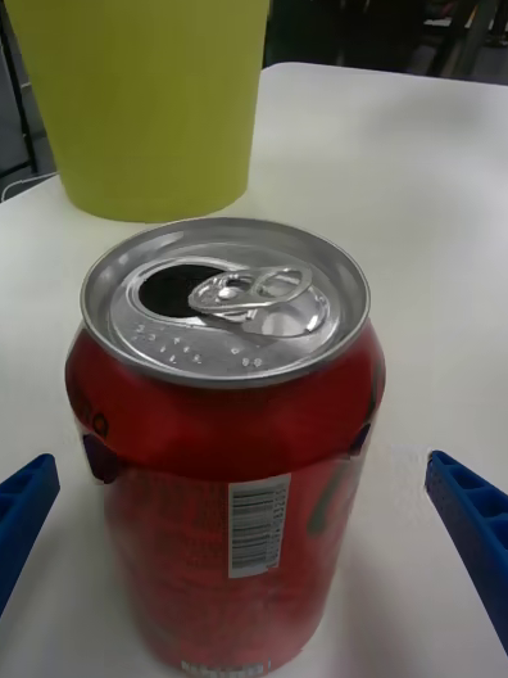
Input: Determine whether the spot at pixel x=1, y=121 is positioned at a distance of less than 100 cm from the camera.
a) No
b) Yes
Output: a
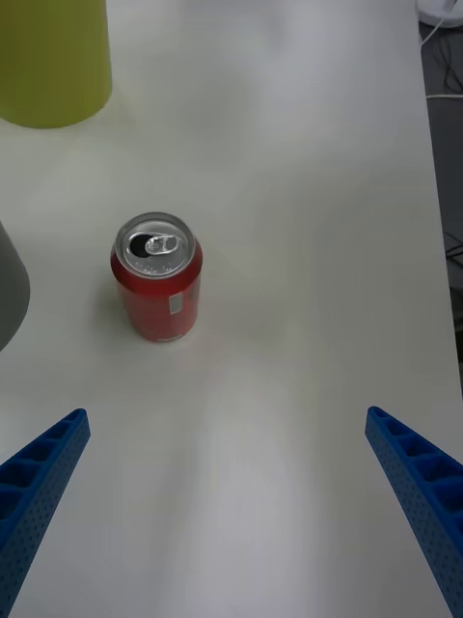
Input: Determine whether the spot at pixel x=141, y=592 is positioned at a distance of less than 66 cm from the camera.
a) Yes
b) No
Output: a
